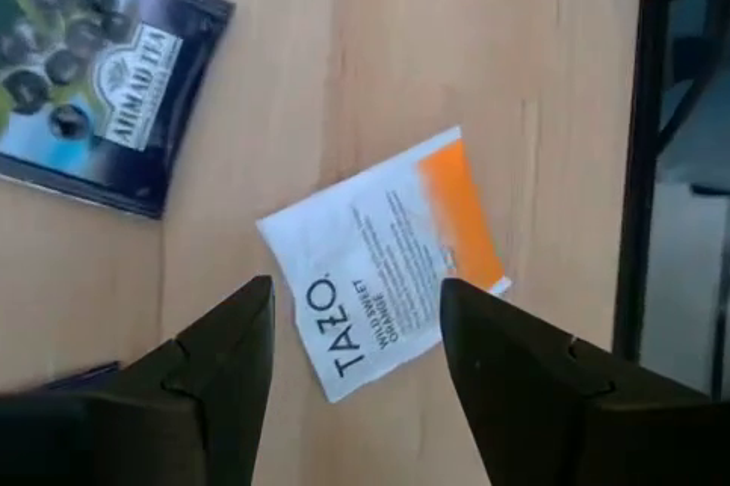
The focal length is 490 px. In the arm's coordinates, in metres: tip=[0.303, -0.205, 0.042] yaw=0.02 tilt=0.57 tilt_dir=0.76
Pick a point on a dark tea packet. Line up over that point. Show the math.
Dark tea packet: at (18, 71)
Where the gripper would land: (286, 285)
Offset right in the image: about -0.071 m
Offset up in the image: about 0.055 m
Image right, in the arm's axes = (cos(yaw), sin(yaw)) = (cos(0.02), sin(0.02)) = (1.000, 0.020)
Image up, in the arm's axes = (-sin(yaw), cos(yaw)) = (-0.020, 1.000)
Move = offset right * image right + offset up * image up = -0.071 * (1.000, 0.020) + 0.055 * (-0.020, 1.000) = (-0.072, 0.054) m
Goal = tip + move = (0.303, -0.205) + (-0.072, 0.054) = (0.231, -0.151) m
Length of the move = sqrt((-0.072)^2 + 0.054^2) = 0.090 m
Lined up before the move (within 0.02 m)? 0.090 >= 0.02, so no
